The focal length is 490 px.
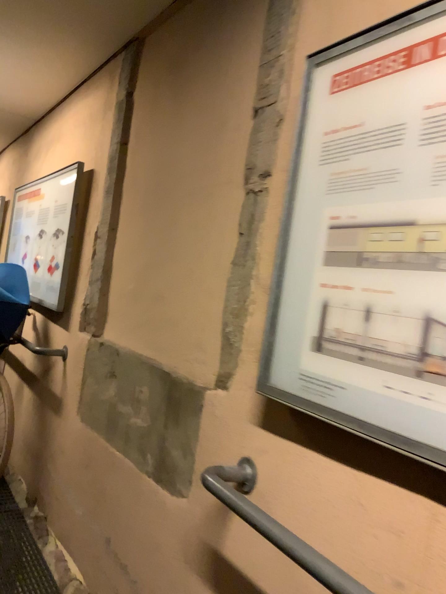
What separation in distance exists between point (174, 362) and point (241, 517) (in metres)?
0.89

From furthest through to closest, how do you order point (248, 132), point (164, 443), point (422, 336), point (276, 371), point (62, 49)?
point (62, 49)
point (164, 443)
point (248, 132)
point (276, 371)
point (422, 336)

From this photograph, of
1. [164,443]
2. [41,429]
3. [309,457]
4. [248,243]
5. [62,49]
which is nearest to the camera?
[309,457]

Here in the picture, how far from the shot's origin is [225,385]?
1540 mm

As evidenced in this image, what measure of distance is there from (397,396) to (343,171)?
52 centimetres

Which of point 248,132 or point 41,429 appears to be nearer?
point 248,132

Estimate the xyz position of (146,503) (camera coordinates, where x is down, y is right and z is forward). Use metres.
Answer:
(0.79, -0.28, 1.84)

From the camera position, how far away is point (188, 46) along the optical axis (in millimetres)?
2199

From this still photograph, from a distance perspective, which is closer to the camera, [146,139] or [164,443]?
[164,443]

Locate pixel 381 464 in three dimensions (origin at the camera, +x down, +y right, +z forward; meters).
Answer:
(0.35, 0.32, 0.99)

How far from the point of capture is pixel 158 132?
235cm

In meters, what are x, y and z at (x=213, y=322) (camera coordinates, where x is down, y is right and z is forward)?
(0.11, -0.03, 1.71)

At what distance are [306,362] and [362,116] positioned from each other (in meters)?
0.58

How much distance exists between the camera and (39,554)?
238 centimetres

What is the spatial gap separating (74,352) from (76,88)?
1.85 metres

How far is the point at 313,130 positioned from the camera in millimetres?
1248

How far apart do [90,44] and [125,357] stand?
5.71 feet

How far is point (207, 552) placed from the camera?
1479mm

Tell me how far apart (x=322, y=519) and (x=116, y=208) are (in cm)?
200

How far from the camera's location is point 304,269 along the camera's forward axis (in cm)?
122

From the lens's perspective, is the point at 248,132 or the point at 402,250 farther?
the point at 248,132

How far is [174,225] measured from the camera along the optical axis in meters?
2.10

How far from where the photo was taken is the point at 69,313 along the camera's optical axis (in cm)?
291
